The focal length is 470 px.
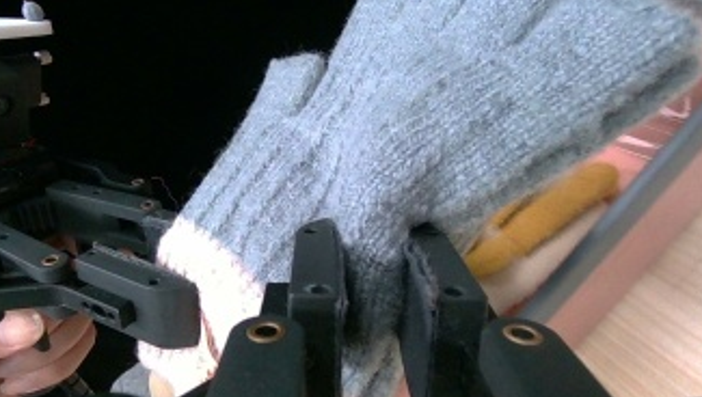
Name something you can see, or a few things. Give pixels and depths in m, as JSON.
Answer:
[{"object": "glove", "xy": [467, 102], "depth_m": 0.096}]

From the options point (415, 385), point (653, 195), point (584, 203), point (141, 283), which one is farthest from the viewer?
point (584, 203)

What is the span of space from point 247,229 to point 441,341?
6.8 cm

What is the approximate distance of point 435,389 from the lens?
0.075m

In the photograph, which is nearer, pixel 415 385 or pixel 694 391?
pixel 415 385

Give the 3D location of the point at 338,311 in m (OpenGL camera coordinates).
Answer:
(-0.002, -0.018, -0.072)

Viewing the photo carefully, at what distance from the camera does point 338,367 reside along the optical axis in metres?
0.074

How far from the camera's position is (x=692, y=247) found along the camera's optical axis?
22.4cm

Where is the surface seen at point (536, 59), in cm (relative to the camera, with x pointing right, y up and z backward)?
(3.5, 2.7, -9.4)

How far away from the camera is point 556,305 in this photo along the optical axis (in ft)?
0.546

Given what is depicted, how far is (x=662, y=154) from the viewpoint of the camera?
0.162m

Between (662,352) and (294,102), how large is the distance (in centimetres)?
19.2

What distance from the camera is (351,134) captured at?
0.374 feet

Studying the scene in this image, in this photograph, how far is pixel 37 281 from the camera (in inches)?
5.25

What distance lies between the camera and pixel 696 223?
22.8 cm

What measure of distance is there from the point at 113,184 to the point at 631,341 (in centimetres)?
24.1

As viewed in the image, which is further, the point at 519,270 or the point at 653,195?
the point at 519,270
